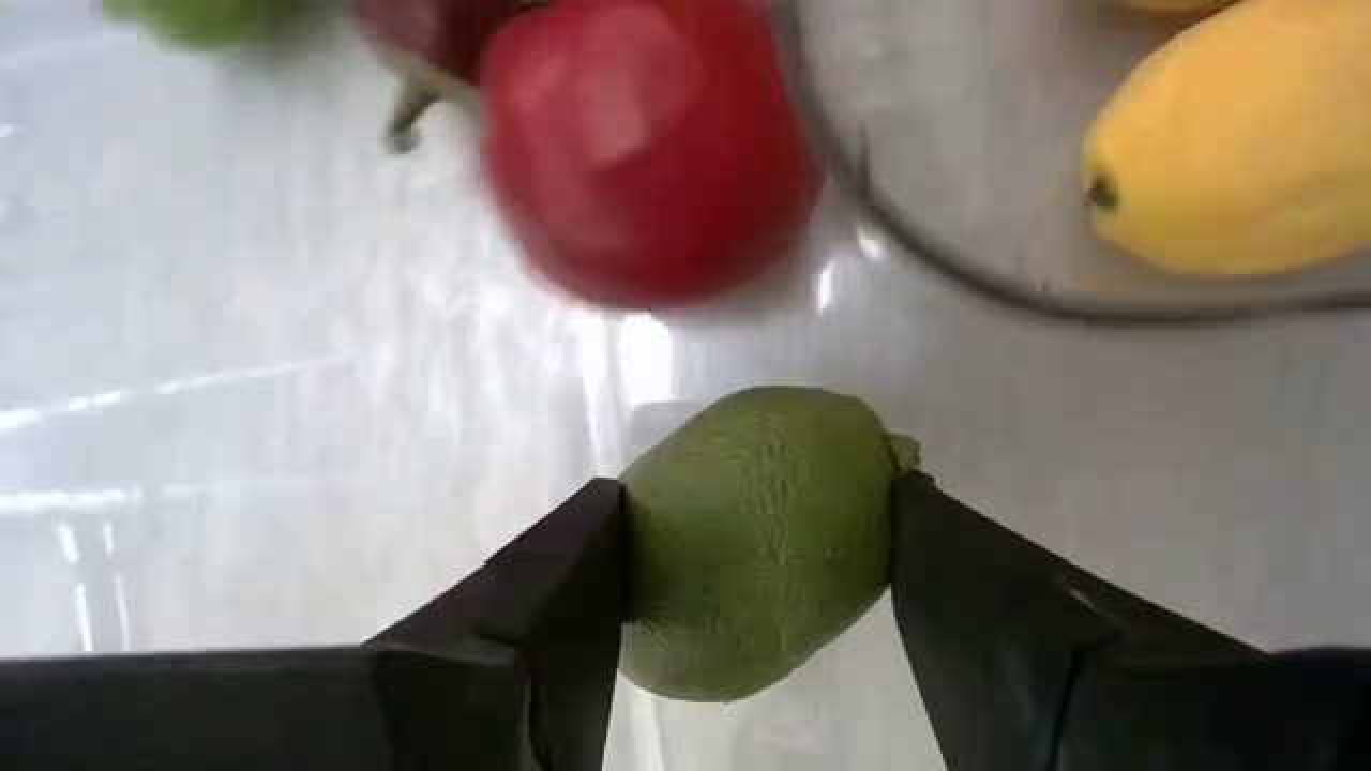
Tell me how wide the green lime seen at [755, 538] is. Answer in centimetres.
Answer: Around 3.7 cm
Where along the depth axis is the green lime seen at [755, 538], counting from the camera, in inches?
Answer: Around 3.6 in
